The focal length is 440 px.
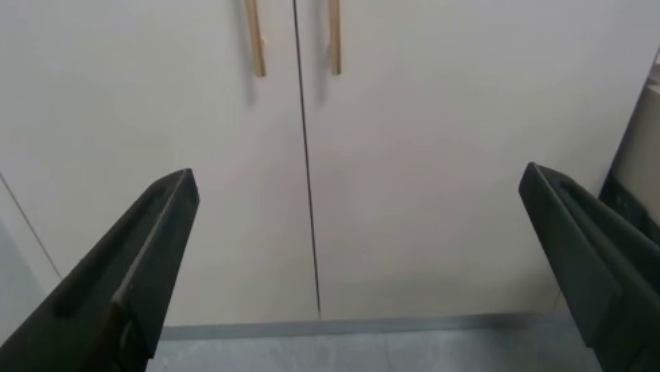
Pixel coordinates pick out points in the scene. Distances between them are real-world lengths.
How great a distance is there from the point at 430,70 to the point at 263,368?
0.598 meters

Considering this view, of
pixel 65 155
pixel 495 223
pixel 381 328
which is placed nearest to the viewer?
pixel 65 155

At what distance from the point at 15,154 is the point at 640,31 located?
72.0 centimetres

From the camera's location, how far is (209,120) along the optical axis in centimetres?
51.5

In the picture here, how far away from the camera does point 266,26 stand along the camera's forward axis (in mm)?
454

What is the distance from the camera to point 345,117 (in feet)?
1.705

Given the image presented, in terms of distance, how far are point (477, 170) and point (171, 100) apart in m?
0.379

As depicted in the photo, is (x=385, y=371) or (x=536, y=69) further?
(x=385, y=371)

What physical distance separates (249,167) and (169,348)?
47.1 centimetres

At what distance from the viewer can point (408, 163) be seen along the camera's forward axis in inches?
22.07

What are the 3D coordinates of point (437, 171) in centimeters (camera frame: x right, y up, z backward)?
(13.7, 1.8, -56.9)

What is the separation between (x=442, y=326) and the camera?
0.836 meters

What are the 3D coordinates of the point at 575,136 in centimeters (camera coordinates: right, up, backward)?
(30.1, 6.0, -54.5)

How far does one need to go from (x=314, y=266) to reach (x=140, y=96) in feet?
1.102

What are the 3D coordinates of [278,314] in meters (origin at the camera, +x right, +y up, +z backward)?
(-0.086, -0.215, -0.735)

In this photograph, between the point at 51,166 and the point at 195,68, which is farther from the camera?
the point at 51,166

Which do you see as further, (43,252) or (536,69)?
(43,252)

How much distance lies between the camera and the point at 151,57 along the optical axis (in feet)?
1.539

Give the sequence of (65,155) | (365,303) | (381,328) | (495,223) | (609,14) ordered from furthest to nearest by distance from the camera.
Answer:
1. (381,328)
2. (365,303)
3. (495,223)
4. (65,155)
5. (609,14)

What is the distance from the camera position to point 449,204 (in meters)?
0.602

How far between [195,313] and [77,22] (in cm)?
46.6

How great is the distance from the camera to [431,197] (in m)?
0.593

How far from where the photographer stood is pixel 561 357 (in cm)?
79.6
